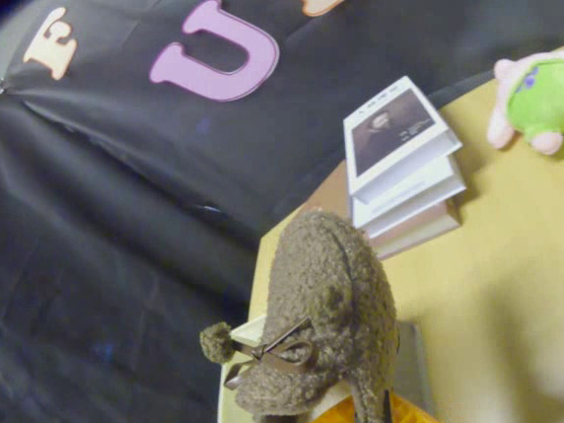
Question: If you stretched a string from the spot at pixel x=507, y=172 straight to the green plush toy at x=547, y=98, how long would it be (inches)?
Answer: 5.5 in

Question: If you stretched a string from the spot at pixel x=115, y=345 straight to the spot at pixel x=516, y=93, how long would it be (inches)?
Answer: 38.5 in

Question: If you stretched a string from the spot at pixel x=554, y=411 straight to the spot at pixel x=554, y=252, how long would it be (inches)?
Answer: 7.6 in

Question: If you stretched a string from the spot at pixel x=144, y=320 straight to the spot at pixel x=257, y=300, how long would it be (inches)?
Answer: 12.7 in

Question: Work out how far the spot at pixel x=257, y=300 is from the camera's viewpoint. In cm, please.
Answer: 78.0 cm

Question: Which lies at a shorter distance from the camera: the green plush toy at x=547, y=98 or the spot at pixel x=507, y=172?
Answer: The green plush toy at x=547, y=98

